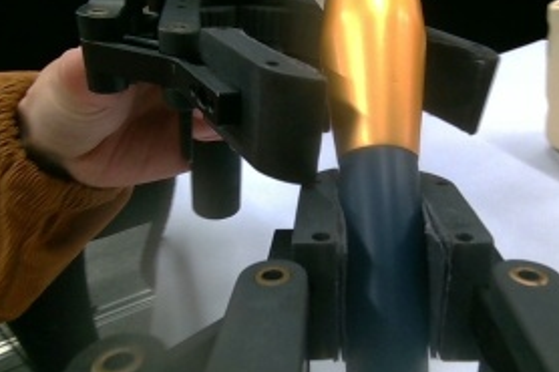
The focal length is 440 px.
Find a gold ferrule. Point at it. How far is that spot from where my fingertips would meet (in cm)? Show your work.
Where the fingertips would meet: pixel (369, 205), depth ≈ 11.2 cm
Gold ferrule: pixel (373, 35), depth ≈ 8.6 cm
Forward = object depth − fingertip depth = 8.6 − 11.2 = -2.6 cm
Right of the fingertips ≈ -0.1 cm
Down from the fingertips ≈ -3.5 cm
Straight-line distance = √(forward² + right² + down²) = √((-2.6)² + (-0.1)² + (-3.5)²) = 4.4 cm
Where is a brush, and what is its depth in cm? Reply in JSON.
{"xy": [385, 344], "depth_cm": 7.1}
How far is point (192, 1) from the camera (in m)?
0.125
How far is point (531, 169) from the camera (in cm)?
32.1
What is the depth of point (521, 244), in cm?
25.6
